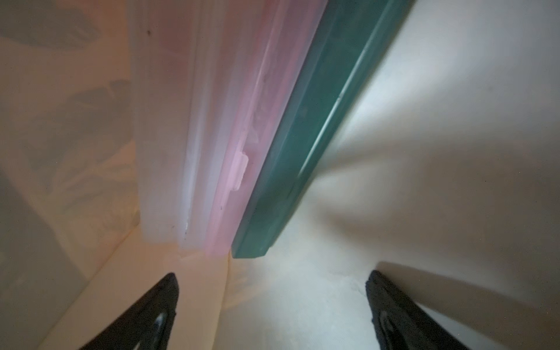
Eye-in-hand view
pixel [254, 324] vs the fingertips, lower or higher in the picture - lower
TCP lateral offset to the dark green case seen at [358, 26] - 2.9 cm right
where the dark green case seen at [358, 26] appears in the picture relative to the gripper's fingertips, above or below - above
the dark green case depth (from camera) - 6.9 cm
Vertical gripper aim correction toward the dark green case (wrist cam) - up
